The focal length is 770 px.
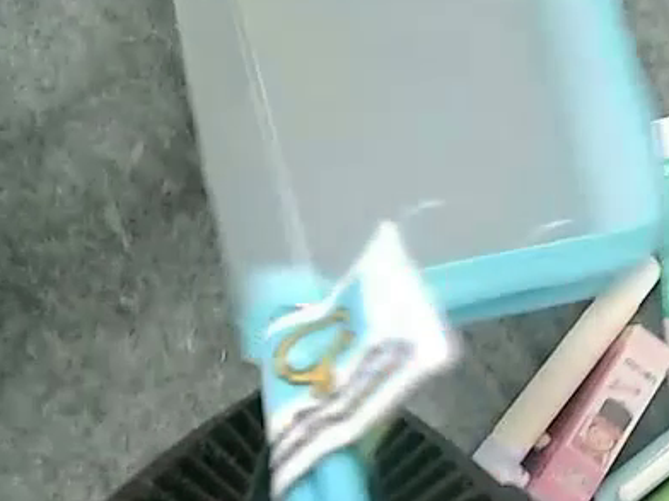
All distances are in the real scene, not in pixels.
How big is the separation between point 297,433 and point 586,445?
132 mm

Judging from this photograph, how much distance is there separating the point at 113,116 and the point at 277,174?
0.05m

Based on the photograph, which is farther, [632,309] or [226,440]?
[632,309]

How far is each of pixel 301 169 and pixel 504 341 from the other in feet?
0.26

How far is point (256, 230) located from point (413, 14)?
0.08m

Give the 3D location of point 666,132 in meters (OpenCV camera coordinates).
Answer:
(0.099, -0.035, 0.226)

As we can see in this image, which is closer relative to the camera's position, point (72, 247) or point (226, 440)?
point (226, 440)

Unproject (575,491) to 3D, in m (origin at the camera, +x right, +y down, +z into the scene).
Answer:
(0.069, 0.069, 0.215)

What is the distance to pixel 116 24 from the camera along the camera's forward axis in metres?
0.23

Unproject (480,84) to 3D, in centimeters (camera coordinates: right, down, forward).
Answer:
(4.4, -5.0, 23.1)

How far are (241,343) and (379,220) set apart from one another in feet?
0.18

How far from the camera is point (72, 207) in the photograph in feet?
0.73

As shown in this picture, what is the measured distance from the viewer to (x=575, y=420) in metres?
0.22

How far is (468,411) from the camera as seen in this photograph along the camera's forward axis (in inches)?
8.99

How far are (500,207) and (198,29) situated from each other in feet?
0.33

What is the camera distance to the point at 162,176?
0.738 feet

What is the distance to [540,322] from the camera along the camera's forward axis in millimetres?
230

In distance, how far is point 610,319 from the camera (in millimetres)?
224

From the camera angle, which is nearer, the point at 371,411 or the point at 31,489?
the point at 371,411

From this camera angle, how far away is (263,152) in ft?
0.74

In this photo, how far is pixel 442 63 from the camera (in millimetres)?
231
